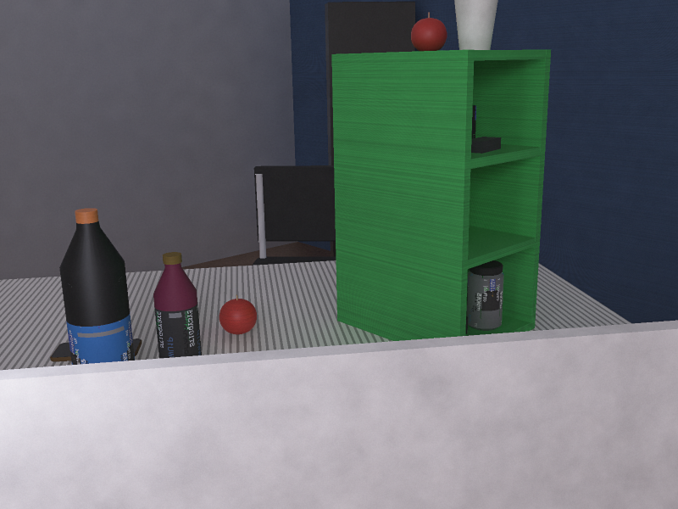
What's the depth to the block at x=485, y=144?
Somewhere near 1.19 metres.
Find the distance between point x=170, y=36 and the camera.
It's 4.19 metres away.
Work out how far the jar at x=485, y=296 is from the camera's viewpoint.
Its depth is about 1.28 metres.
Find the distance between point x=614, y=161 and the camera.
Looks like 3.17 metres.
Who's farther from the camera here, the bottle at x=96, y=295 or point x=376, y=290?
Looks like point x=376, y=290.
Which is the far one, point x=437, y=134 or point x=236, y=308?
Point x=236, y=308 is deeper.
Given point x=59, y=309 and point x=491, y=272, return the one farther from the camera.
It's point x=59, y=309.
